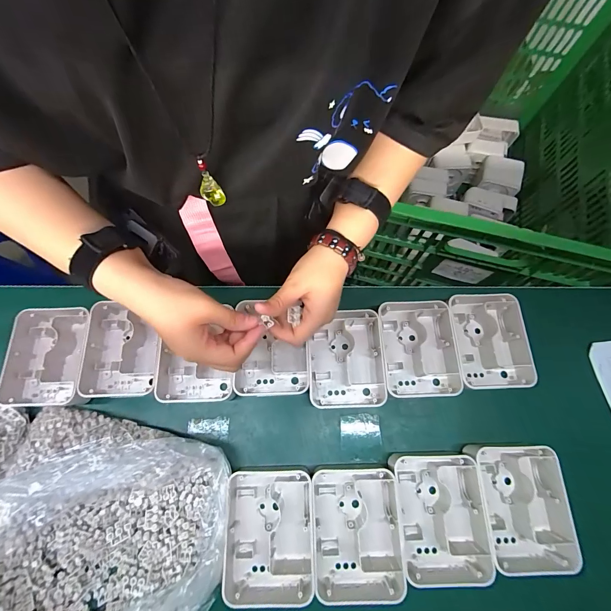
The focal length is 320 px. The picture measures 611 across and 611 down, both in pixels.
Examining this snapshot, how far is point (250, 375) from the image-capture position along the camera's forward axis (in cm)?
43.8

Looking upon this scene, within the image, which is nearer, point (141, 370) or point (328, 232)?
point (328, 232)

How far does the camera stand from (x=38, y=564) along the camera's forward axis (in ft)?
1.115

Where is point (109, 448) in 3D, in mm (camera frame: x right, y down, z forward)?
(-229, 168, 370)

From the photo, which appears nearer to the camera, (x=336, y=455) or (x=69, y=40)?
(x=69, y=40)

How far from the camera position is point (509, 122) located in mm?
869

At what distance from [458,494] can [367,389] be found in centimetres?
16.3

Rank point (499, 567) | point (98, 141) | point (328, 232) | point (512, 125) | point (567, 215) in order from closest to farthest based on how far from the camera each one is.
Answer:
1. point (98, 141)
2. point (328, 232)
3. point (499, 567)
4. point (567, 215)
5. point (512, 125)

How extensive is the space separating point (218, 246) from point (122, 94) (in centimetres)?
20.7

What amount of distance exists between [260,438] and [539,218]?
795 millimetres

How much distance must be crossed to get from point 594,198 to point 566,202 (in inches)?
3.08

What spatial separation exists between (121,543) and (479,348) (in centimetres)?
50.9

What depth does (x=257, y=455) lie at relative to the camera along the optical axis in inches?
16.05

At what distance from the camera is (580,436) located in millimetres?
447

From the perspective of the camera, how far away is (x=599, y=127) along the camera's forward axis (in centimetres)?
63.8

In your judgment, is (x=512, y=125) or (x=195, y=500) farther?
(x=512, y=125)

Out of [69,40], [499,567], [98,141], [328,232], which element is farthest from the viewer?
[499,567]

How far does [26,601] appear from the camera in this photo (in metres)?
0.329

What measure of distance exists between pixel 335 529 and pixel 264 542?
8.5 cm

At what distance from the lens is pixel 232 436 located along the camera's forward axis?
0.418 metres

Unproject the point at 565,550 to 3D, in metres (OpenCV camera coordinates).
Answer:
(0.293, 0.277, 0.357)

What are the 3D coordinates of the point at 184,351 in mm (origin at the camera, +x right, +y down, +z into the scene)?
(-100, 38, 261)

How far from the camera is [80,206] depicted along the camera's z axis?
0.273 m
